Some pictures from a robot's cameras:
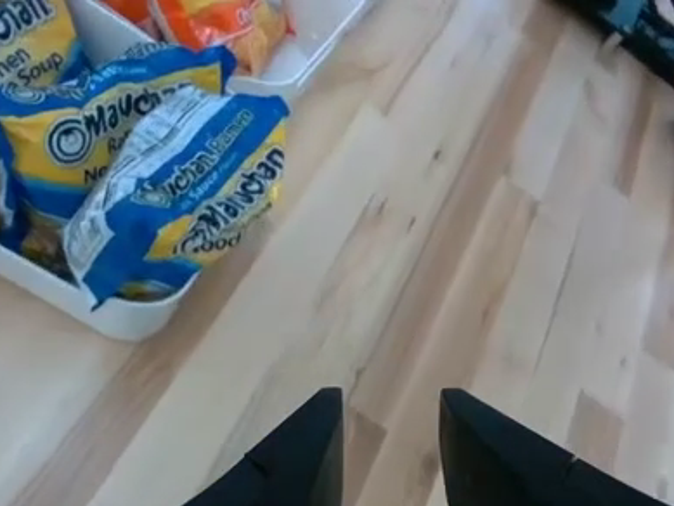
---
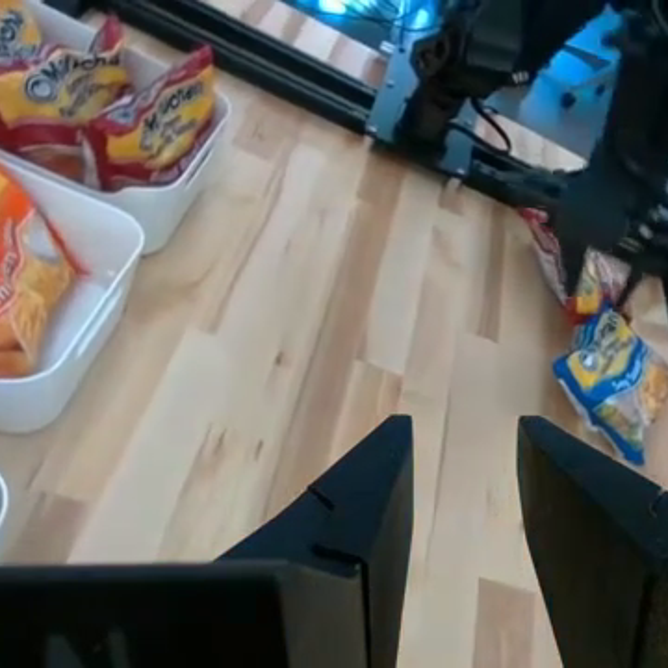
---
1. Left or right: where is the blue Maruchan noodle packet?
right
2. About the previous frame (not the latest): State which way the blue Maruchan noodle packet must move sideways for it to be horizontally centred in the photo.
right
